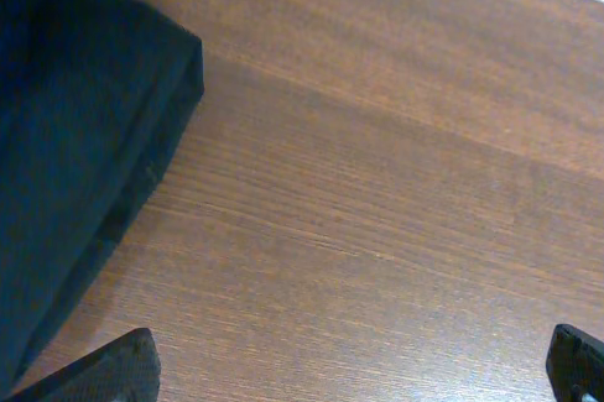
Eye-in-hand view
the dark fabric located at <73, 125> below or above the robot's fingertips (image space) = above
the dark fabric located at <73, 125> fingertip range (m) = 0.179
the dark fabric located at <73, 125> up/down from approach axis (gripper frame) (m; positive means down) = -0.023
